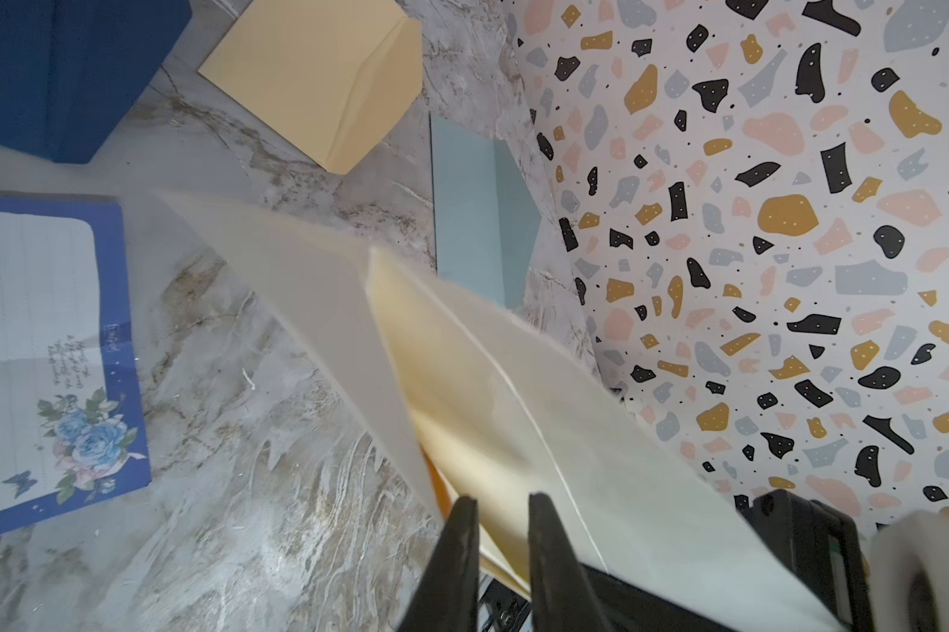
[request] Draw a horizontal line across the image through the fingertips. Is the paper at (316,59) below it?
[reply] No.
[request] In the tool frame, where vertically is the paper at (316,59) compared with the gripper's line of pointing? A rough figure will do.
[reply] 9 cm up.
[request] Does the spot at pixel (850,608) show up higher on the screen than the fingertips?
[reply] No.
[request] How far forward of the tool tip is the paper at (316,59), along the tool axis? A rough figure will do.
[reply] 36 cm.
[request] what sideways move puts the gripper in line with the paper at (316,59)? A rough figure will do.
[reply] 17 cm to the left.
